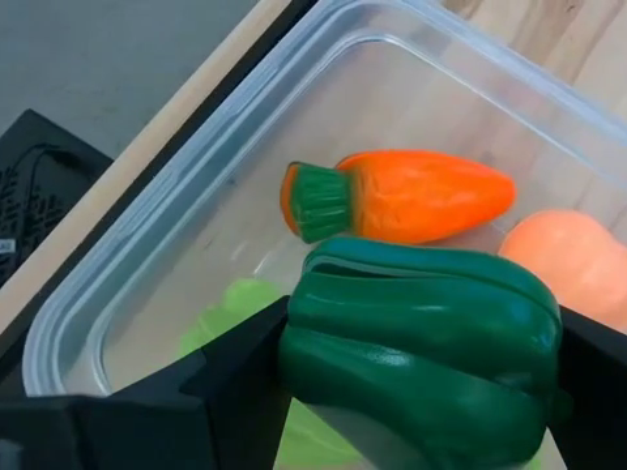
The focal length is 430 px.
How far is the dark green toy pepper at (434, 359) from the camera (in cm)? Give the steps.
True size ≈ 5.2 cm
Opposite edges: (280, 342), (557, 373)
Apparent size = √((557 - 280)² + (373 - 342)²) = 279 px
Depth = focal length × true size / apparent size = 430 × 5.2 / 279 = 8.0 cm
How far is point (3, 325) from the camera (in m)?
0.171
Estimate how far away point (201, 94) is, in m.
0.201
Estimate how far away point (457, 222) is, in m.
0.157
